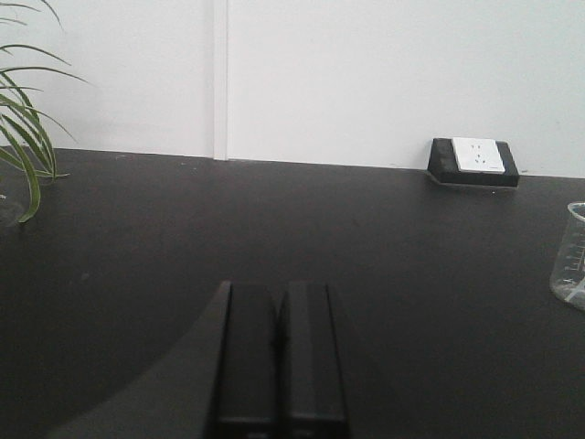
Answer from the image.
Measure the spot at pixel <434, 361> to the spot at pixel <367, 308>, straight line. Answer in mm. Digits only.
85

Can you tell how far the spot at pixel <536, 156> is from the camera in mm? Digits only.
924

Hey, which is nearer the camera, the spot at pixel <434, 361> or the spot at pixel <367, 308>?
spot at pixel <434, 361>

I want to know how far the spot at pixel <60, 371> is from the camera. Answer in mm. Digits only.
342

